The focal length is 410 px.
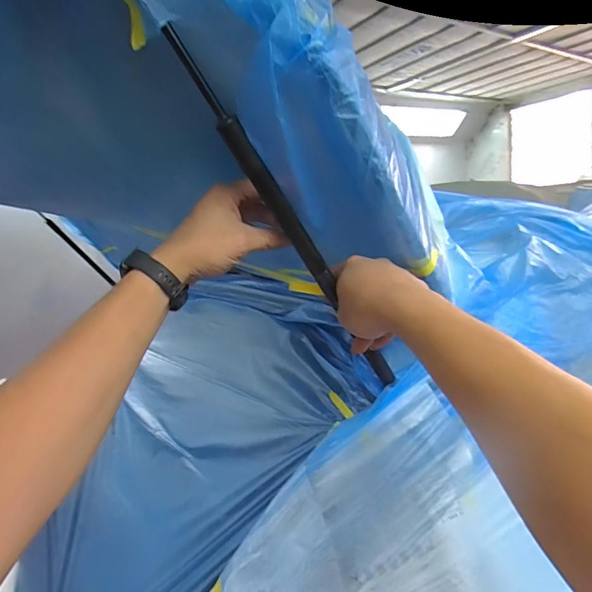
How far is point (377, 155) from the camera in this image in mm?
342

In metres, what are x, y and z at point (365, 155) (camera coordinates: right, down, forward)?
(0.057, -0.116, 0.341)

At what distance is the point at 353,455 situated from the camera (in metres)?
0.46

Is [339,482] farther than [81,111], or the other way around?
[81,111]

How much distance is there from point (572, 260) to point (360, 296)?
0.41 meters

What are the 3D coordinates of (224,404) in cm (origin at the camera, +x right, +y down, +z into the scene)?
(-14.0, 21.2, 80.9)

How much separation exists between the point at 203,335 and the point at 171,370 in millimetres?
122

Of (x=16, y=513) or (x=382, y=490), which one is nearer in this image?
(x=16, y=513)

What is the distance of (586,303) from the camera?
569 millimetres

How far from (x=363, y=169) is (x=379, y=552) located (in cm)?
33.7

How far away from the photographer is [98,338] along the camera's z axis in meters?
0.31

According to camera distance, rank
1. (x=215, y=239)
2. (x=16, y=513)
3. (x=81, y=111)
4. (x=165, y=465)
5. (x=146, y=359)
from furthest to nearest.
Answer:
1. (x=146, y=359)
2. (x=165, y=465)
3. (x=81, y=111)
4. (x=215, y=239)
5. (x=16, y=513)

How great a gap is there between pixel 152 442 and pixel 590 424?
2.968 feet

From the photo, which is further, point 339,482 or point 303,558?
point 339,482

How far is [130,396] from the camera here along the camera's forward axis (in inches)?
41.53

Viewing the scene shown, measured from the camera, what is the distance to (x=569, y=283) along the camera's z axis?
56.3 cm

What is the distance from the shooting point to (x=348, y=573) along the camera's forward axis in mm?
362

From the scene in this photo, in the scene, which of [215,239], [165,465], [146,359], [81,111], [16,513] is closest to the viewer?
[16,513]

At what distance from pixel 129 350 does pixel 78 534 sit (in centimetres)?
90.7

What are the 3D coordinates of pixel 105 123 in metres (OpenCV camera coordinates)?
(-0.254, -0.231, 0.553)

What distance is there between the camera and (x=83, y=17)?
41.9cm

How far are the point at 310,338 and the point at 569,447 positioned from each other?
0.51 meters

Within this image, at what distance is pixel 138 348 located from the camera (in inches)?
13.28
